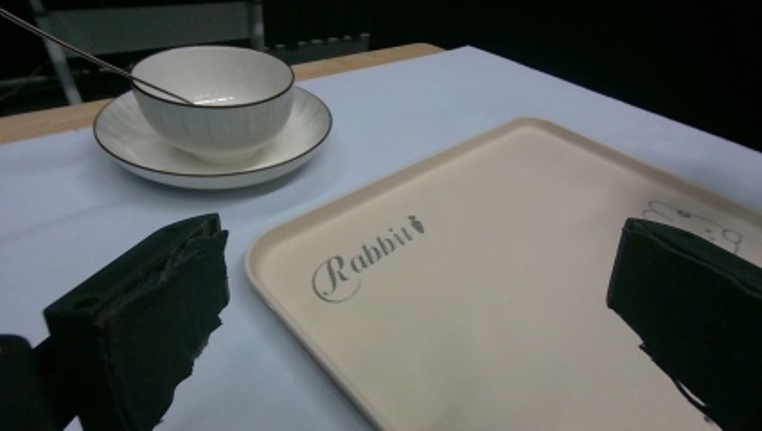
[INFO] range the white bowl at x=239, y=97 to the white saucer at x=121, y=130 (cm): 9.5
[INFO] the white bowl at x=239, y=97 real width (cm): 10.0
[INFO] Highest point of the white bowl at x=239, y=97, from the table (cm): 7.0
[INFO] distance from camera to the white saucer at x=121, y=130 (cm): 30.8
